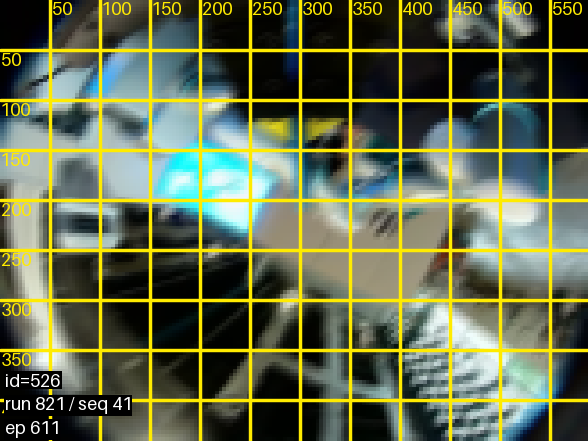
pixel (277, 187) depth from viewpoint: 2.15 m
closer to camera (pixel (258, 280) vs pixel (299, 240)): pixel (299, 240)
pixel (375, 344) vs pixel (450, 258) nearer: pixel (450, 258)
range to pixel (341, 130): 1.49 m
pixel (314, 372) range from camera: 3.91 m
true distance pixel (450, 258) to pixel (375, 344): 5.63 m
